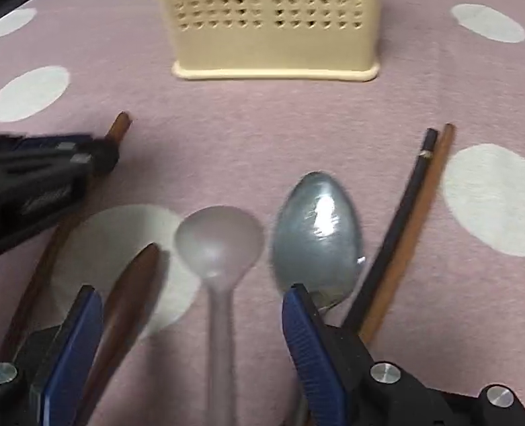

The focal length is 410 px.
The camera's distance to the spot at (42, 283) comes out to 0.17m.
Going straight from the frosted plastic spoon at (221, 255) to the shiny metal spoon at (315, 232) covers 0.04m.
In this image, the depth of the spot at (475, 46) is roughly 0.27m.
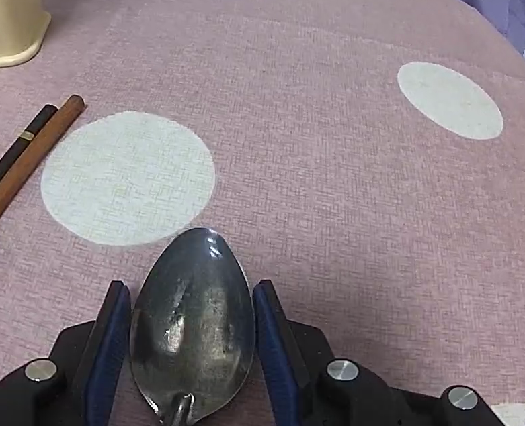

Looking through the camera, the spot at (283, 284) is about 0.14m away.
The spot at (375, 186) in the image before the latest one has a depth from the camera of 0.19m.
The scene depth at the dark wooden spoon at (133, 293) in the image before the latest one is 0.15m.
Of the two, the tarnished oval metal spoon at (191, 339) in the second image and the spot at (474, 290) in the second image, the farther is the spot at (474, 290) in the second image.
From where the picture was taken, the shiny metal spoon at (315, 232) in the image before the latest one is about 0.16m away.
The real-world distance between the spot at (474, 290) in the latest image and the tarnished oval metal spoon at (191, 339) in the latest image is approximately 0.11m.
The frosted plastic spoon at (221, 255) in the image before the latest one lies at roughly 0.17m from the camera.
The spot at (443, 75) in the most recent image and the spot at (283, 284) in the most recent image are 0.18m apart.
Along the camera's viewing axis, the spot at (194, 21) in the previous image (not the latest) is 0.22m out.
